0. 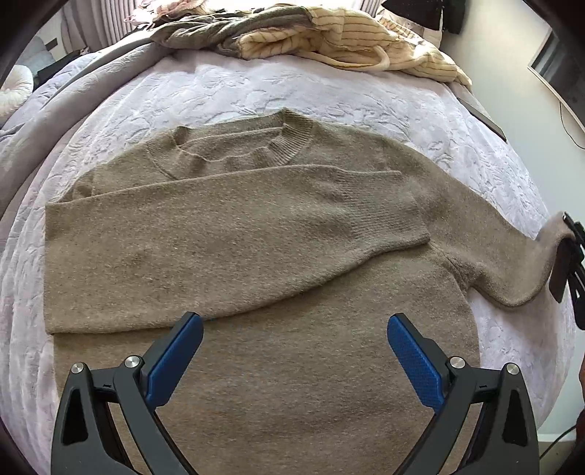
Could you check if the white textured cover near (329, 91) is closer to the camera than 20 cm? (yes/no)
no

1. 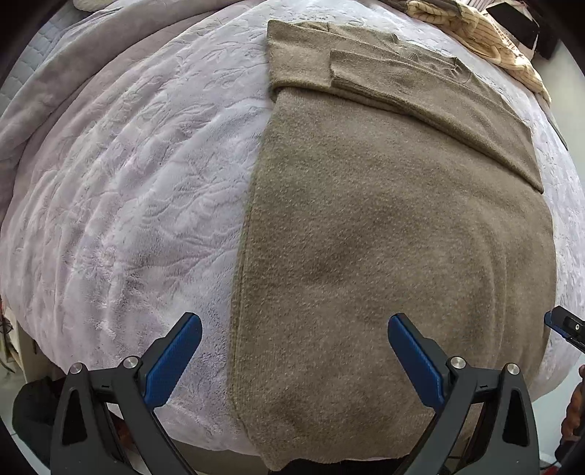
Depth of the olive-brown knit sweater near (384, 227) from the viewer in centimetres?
15.8 cm

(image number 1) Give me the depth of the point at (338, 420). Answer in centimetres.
12.1 cm

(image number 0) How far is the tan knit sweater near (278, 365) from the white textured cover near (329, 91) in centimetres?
34.3 cm

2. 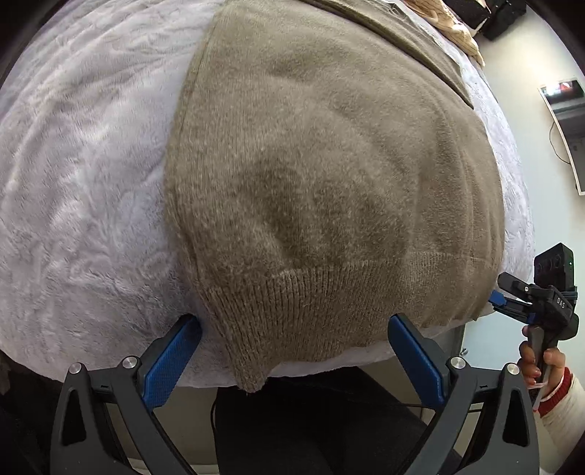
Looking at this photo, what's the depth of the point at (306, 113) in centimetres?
10.2 cm

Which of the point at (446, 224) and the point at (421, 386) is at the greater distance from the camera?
the point at (446, 224)

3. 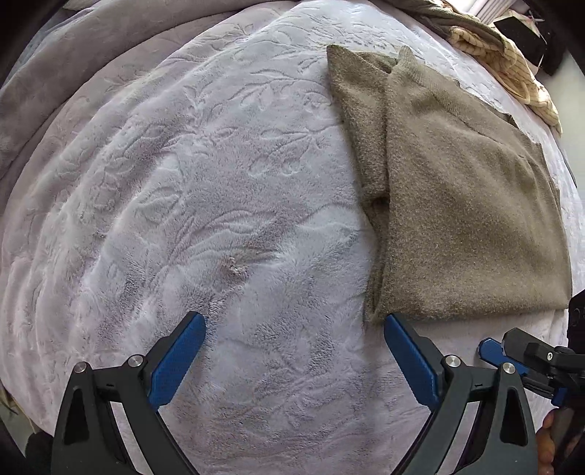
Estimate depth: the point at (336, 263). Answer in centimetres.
13.2 cm

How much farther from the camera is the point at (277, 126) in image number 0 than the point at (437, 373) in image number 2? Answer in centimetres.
17.2 cm

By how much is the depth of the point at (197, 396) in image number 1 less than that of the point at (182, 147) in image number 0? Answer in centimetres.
8.8 cm

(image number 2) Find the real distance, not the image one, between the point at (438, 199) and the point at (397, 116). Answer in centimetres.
6.2 cm

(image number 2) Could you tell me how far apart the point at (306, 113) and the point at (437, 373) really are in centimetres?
13.0 cm

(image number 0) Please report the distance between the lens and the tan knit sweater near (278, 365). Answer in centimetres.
14.5 cm

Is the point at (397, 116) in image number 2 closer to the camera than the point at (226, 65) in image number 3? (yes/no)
yes

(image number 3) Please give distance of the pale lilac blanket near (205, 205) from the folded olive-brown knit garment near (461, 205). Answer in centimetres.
18.4 cm

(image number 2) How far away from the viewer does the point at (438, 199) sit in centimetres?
13.0 cm

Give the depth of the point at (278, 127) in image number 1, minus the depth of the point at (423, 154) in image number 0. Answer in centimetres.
-7.6 cm

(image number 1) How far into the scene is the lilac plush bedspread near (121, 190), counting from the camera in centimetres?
15.8 cm

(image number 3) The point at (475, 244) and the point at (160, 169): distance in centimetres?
24.7 cm

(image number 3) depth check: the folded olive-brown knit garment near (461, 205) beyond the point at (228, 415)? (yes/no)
yes

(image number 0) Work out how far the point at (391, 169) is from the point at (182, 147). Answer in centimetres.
23.9 cm

